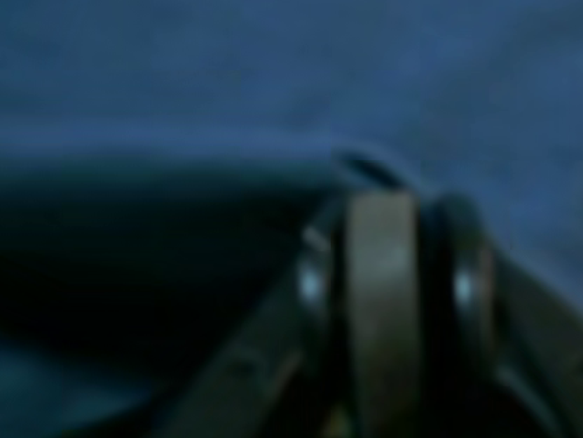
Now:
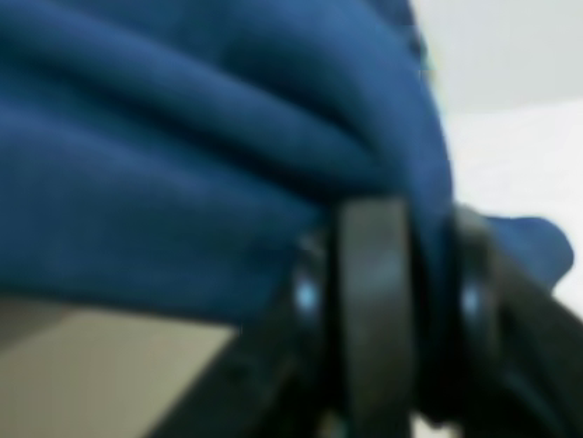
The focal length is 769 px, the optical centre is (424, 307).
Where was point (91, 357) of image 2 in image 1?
hidden
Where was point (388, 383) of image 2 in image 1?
on the gripper
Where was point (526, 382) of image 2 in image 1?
on the gripper
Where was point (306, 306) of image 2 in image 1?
on the gripper
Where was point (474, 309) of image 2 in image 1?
on the gripper
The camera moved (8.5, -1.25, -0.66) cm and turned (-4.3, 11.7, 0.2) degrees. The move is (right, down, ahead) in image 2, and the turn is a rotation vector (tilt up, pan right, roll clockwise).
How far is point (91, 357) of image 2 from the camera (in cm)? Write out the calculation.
Same point in image 1: hidden, so can't triangulate
Depth ≈ 21.9 cm
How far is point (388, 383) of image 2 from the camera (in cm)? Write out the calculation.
Same point in image 1: it moves with the camera, so can't triangulate
Depth ≈ 9.7 cm
